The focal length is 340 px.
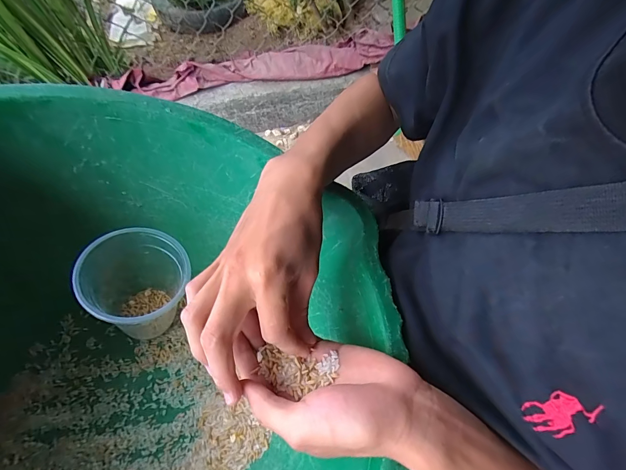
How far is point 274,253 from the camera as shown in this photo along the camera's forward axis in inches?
8.83

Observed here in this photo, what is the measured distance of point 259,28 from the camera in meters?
1.393

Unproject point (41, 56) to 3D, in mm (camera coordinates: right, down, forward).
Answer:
(-767, -503, 983)

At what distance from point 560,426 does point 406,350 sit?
0.356 ft

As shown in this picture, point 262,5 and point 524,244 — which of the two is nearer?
point 524,244

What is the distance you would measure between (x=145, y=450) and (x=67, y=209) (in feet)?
0.868

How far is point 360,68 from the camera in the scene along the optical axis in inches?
41.67

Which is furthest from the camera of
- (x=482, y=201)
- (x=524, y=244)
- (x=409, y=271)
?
(x=409, y=271)

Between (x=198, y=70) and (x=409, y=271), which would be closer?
(x=409, y=271)

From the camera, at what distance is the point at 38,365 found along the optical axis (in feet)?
1.159

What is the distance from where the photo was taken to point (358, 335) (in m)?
0.302

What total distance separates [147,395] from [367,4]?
152.7 centimetres

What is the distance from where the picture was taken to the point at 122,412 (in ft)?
1.161

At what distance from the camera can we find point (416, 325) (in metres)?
0.286

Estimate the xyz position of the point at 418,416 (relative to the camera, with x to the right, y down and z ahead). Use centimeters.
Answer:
(6.6, 11.3, 20.7)

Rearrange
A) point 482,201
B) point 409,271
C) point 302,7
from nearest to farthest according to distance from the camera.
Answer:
1. point 482,201
2. point 409,271
3. point 302,7

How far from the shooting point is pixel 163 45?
1.447 m

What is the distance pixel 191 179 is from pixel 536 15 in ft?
1.075

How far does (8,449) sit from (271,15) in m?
1.515

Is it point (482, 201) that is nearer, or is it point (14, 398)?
point (482, 201)

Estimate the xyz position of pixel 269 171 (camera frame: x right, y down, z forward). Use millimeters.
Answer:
(-35, -51, 275)

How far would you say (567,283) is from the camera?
0.581 ft

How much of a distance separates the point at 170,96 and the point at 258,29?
1.757 ft
